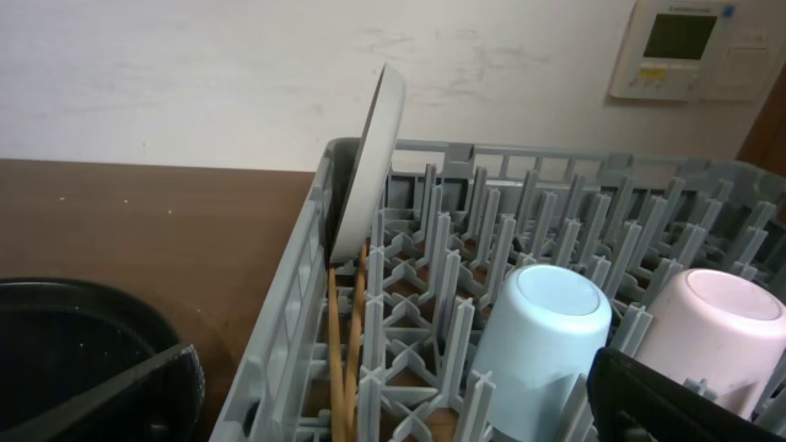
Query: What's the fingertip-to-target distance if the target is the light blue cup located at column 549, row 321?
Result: 136 millimetres
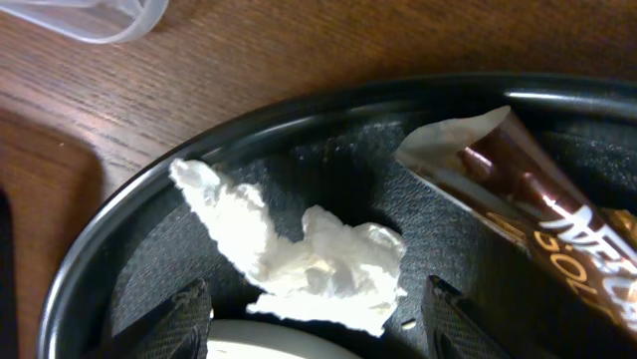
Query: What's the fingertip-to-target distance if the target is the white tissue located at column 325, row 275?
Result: 15 millimetres
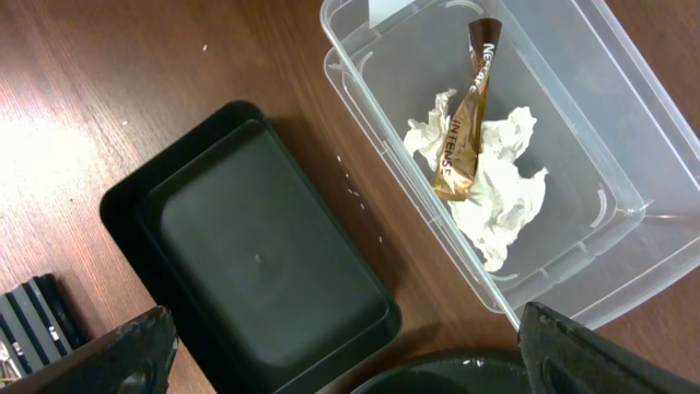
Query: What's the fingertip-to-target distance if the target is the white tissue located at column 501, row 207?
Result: 286 millimetres
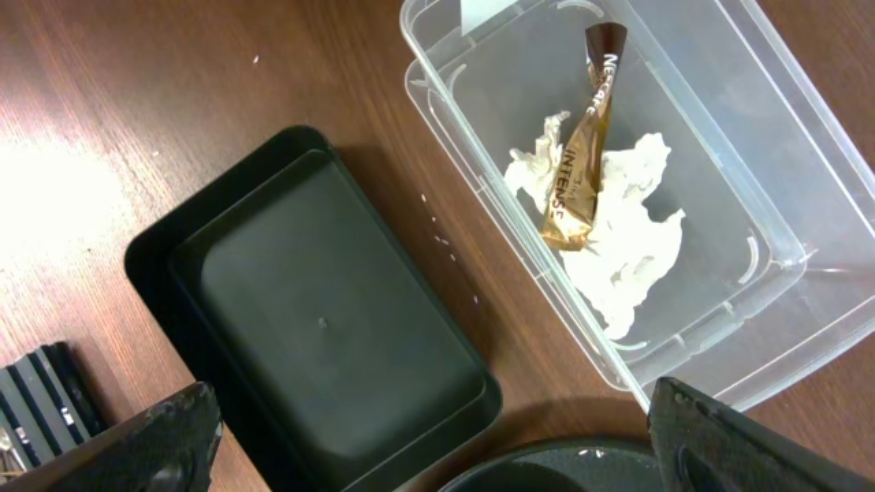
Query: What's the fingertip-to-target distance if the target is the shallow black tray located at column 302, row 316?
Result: 298 millimetres
